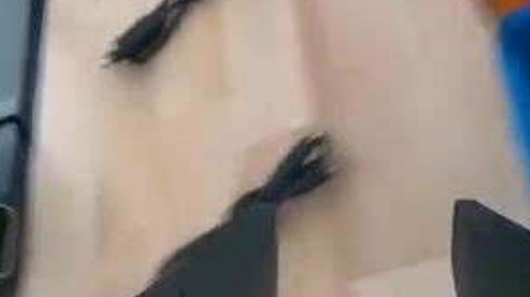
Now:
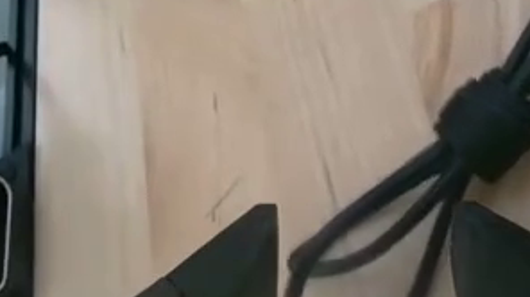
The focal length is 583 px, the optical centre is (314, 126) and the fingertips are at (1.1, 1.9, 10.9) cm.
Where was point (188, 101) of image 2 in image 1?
[125, 176]
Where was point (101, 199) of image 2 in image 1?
[68, 227]
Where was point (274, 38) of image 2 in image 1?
[175, 149]
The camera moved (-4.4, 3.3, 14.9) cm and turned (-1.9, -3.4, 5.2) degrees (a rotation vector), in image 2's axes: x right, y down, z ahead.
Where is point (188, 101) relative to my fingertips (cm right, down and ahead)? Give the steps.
Same point in image 1: (125, 176)
Lens distortion: small
Corrected for the turn = (125, 176) rotated by (1.9, 3.4, -5.2) degrees = (167, 171)
Shift in y = 171 - 101 = 70 px
Pixels from centre = 171 - 126 = 45 px
Depth = (focal length * move down - pixels from centre * move ahead) / shift = (583 * 3.3 - 45 * 14.9) / 70 = (1923.9 - 670.5) / 70 = 1253.4 / 70 = 17.9 cm
Right of the camera = (x - centre x) * depth / focal length = (188 - 314) * 17.9 / 583 = -3.9 cm
Down from the camera = (y - centre y) * depth / focal length = (101 - 126) * 17.9 / 583 = -0.8 cm
From the fingertips = (right, down, depth) - fingertips = (-3.9, -0.8, 17.9) - (1.1, 1.9, 10.9) = (-5.0, -2.7, 7.0) cm
Between the fingers? no
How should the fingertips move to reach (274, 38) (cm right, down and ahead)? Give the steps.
Same point in image 1: (175, 149)
Lens distortion: small
Corrected for the turn = (175, 149) rotated by (1.9, 3.4, -5.2) degrees = (213, 140)
Shift in y = 140 - 38 = 102 px
Pixels from centre = 140 - 126 = 14 px
Depth = (focal length * move down - pixels from centre * move ahead) / shift = (583 * 3.3 - 14 * 14.9) / 102 = (1923.9 - 208.6) / 102 = 1715.3 / 102 = 16.8 cm
Right of the camera = (x - centre x) * depth / focal length = (274 - 314) * 16.8 / 583 = -1.2 cm
Down from the camera = (y - centre y) * depth / focal length = (38 - 126) * 16.8 / 583 = -2.5 cm
From the fingertips = (right, down, depth) - fingertips = (-1.2, -2.5, 16.8) - (1.1, 1.9, 10.9) = (-2.3, -4.4, 5.9) cm
Between the fingers? no
